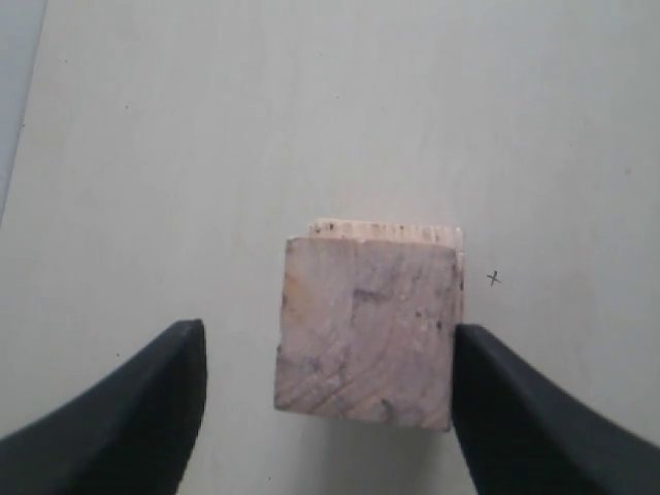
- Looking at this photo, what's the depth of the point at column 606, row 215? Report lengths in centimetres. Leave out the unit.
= 31.4
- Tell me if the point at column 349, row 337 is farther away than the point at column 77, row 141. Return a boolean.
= false
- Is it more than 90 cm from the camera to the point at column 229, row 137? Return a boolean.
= false
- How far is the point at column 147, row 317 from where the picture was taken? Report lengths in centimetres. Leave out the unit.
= 36.7
